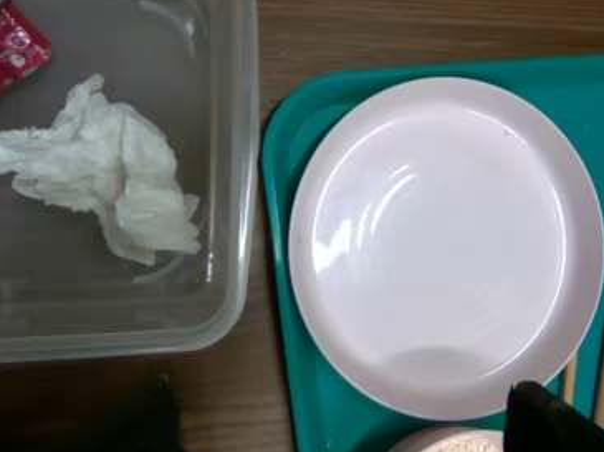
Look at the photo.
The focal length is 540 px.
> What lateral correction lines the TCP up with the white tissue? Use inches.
Left: 4.3 in.
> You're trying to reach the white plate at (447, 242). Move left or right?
Right.
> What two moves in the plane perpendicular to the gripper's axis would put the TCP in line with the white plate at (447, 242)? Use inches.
Right: 2.3 in, down: 3.1 in.
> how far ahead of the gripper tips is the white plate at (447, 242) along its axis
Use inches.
7.9 in.
